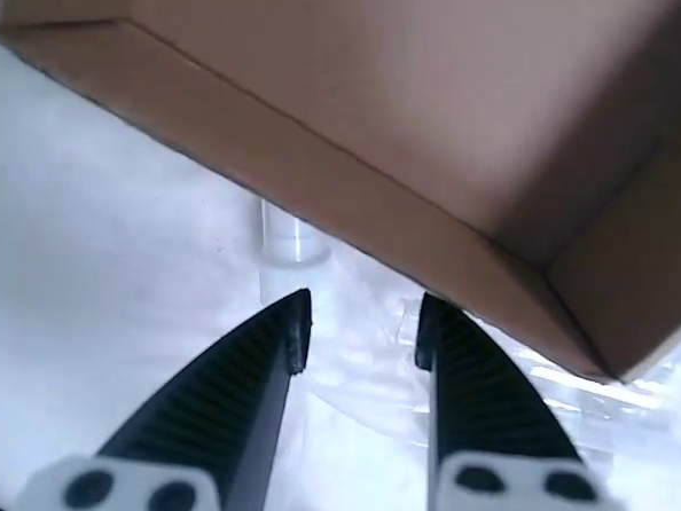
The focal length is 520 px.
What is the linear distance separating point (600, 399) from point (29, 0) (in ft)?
0.671

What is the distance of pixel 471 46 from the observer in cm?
13.8

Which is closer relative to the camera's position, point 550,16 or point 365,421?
point 550,16

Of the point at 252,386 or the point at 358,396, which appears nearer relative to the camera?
the point at 252,386

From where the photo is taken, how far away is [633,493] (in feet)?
0.684

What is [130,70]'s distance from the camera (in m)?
0.115

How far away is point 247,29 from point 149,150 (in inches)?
1.83

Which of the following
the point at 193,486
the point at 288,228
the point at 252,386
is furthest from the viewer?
the point at 288,228

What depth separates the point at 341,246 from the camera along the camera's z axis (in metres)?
0.164

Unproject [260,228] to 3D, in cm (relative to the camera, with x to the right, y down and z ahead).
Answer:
(-2.5, -0.9, 16.5)

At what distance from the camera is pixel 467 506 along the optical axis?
0.230 ft

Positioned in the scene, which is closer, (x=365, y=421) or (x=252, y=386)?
(x=252, y=386)

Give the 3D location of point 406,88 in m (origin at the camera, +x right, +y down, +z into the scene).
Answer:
(0.018, -0.046, 0.144)

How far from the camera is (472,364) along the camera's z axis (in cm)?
10.9

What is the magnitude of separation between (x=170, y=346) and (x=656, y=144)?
16.8 cm

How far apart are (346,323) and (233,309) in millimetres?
39

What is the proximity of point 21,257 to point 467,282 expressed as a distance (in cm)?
14.4

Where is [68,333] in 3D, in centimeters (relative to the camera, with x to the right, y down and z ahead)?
(-9.6, 2.8, 18.5)

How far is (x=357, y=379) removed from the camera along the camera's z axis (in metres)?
0.189

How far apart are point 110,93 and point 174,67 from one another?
34 mm

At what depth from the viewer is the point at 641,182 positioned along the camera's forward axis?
14.5cm

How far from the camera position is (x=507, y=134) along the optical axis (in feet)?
0.484

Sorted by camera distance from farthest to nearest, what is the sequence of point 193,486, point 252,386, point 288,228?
point 288,228 → point 252,386 → point 193,486
